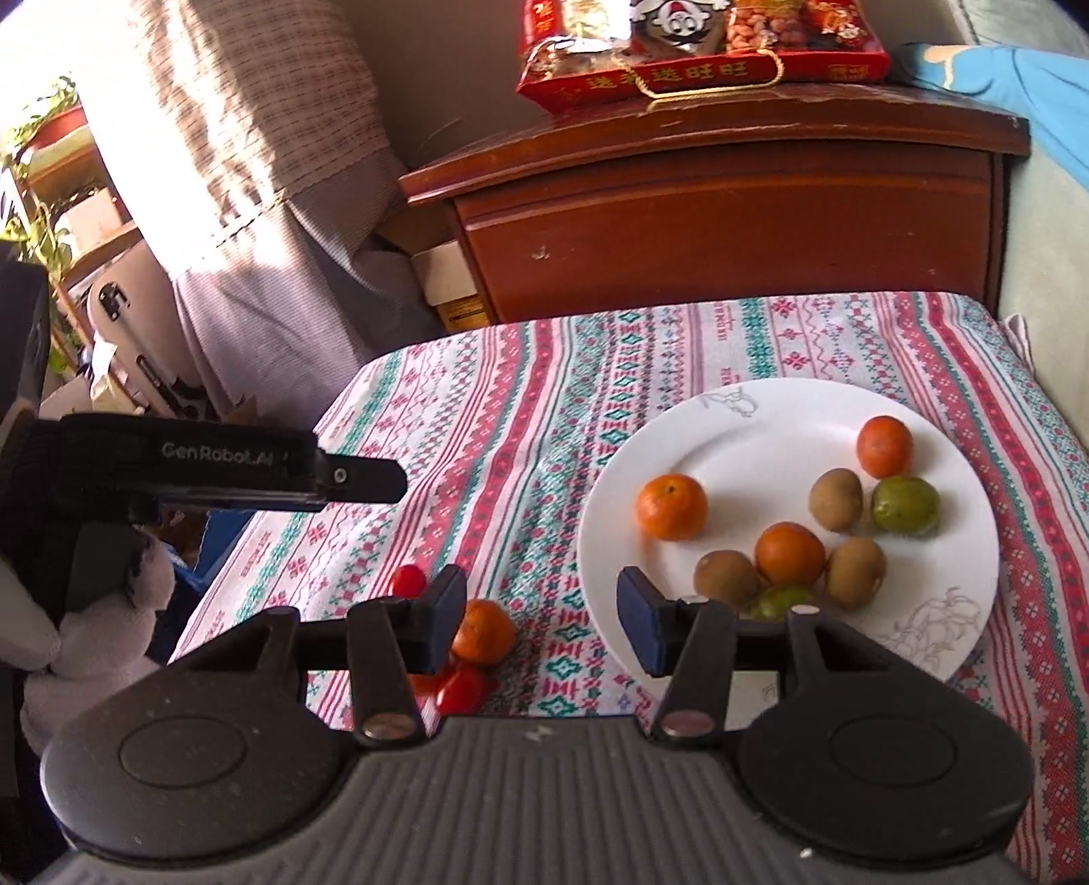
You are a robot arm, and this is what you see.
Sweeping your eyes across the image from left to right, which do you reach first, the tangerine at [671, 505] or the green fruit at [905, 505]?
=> The tangerine
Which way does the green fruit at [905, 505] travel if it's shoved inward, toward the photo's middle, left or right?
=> Left
